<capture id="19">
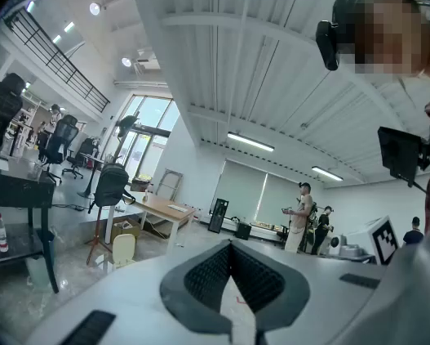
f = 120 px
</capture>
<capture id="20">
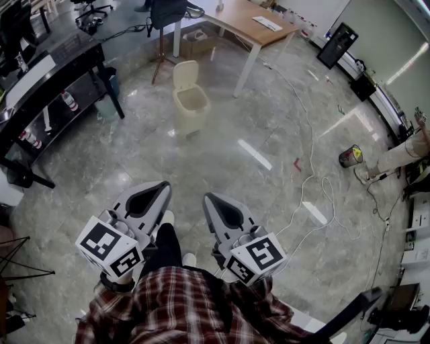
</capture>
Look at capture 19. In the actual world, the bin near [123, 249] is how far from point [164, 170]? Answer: 13.3 ft
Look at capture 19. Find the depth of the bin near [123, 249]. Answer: 2.4 ft
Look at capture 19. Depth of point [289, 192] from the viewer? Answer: 14.4 ft
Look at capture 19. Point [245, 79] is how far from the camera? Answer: 5.4 ft
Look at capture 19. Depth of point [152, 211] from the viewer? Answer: 4.3 ft
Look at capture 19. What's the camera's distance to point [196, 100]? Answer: 8.4 ft
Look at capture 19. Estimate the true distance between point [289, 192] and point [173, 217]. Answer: 15.3 ft
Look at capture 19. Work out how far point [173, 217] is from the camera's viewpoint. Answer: 4.3 ft
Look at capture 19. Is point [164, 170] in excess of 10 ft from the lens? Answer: Yes
